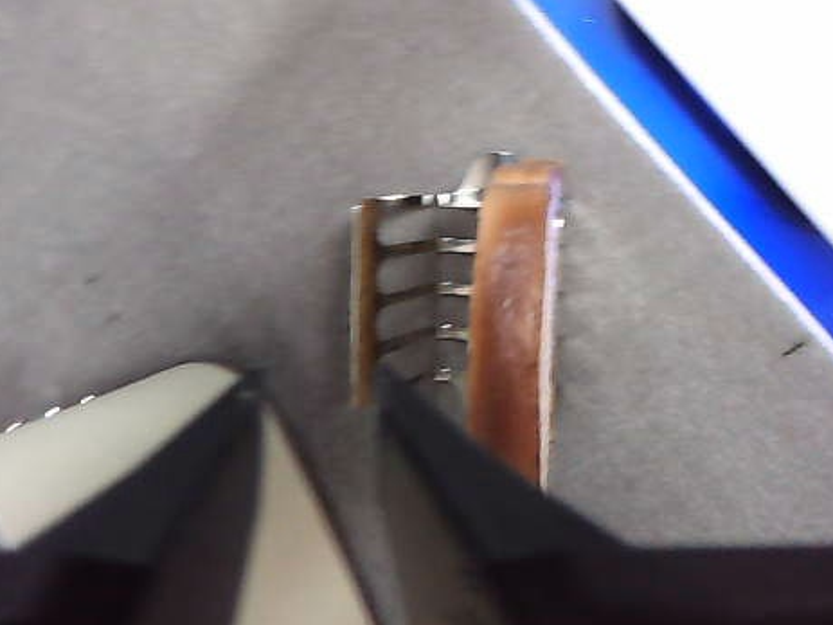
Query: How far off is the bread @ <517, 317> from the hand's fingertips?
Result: 8.7 cm
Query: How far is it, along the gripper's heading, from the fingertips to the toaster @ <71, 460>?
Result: 12.7 cm
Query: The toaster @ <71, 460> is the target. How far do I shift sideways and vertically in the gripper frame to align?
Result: left 8.4 cm / down 9.9 cm
